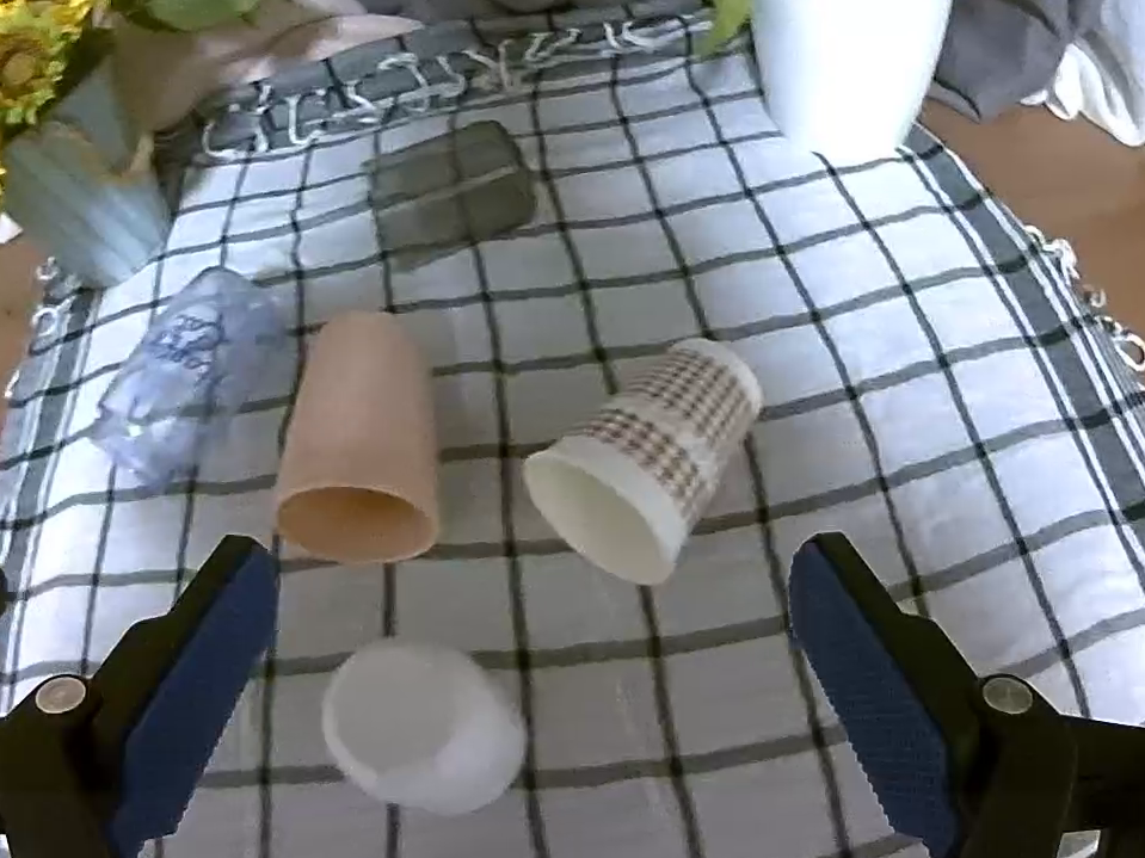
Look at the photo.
Pushing the checked cloth seen at (689, 828) to the white pot seen at (849, 31) moves it, in depth from the camera, farther
Sliding the white pot seen at (849, 31) over to the paper cup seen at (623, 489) would move it in the image in this vertical direction: down.
The horizontal direction the white pot seen at (849, 31) must move in the image to reach the paper cup is left.
